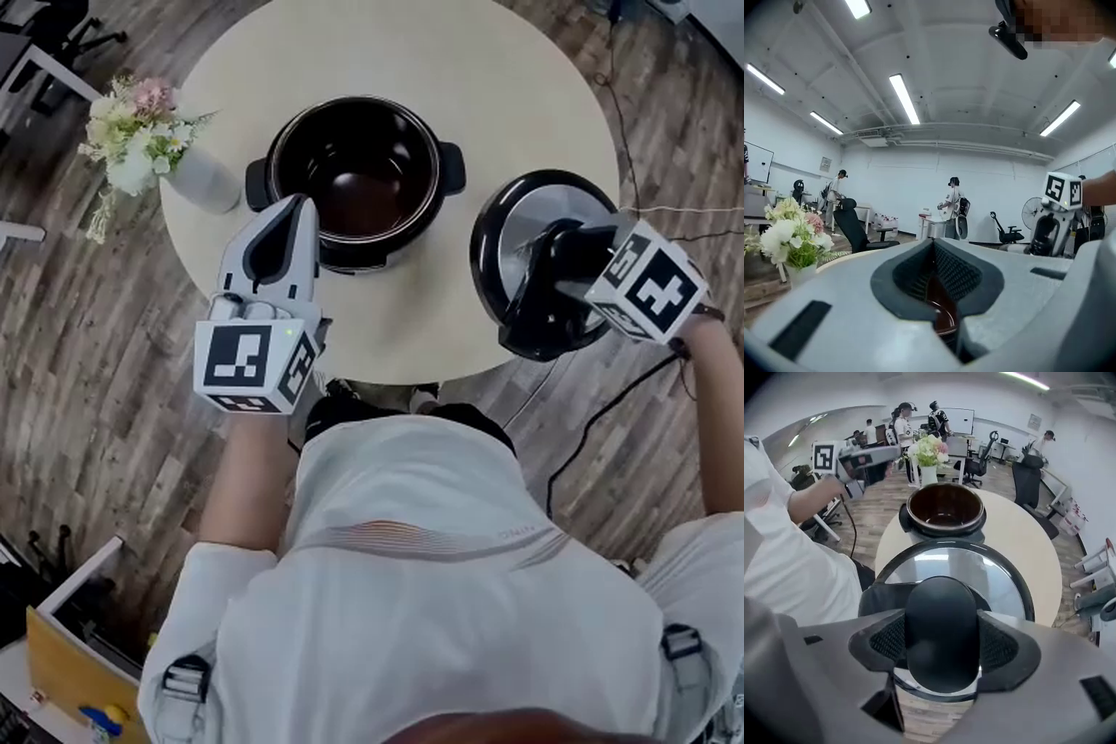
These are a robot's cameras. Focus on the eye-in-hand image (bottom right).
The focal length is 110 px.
Query: What's the depth to point column 846, row 594 (inches)?
Result: 15.0
Query: What's the depth of point column 871, row 486 in this frame (inches)?
Result: 92.1
Query: Say the depth of point column 901, row 463. Report lengths in inches.
Result: 118.1
Query: is point column 1014, row 475 behind point column 988, row 524 depth-wise
Result: yes
Query: Please tell me the depth of point column 850, row 493 as seen from the camera. Report lengths in inches.
Result: 9.0
